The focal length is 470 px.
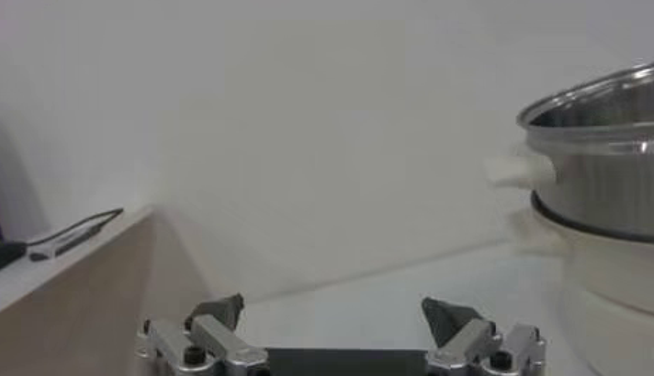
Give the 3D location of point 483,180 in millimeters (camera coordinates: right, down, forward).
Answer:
(226, -11, 674)

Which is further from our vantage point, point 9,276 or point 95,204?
point 95,204

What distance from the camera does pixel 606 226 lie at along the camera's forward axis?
30.7cm

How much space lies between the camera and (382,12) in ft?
2.107

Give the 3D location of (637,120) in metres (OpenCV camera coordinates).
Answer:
(0.299, -0.064, 0.450)

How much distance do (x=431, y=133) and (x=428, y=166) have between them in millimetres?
47

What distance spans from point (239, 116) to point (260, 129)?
0.037 metres

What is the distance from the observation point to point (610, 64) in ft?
2.049

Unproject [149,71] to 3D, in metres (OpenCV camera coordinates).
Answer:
(-0.269, -0.175, 0.695)

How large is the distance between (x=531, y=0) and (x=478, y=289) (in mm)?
384

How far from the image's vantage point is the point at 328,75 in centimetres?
66.7

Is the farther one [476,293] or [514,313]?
[476,293]

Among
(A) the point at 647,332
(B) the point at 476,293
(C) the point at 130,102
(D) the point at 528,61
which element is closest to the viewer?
(A) the point at 647,332

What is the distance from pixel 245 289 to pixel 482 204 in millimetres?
393

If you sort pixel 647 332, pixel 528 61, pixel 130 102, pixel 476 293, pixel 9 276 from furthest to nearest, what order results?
pixel 130 102 → pixel 528 61 → pixel 476 293 → pixel 9 276 → pixel 647 332

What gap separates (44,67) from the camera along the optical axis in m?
0.713

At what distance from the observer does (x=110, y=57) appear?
0.697 meters

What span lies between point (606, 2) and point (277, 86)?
45.2 cm

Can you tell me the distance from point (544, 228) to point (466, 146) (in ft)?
1.028

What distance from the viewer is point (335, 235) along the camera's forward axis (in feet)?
2.346

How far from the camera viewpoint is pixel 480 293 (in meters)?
0.568

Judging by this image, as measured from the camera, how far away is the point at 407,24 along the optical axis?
0.642 m

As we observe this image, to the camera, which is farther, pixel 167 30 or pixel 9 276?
pixel 167 30
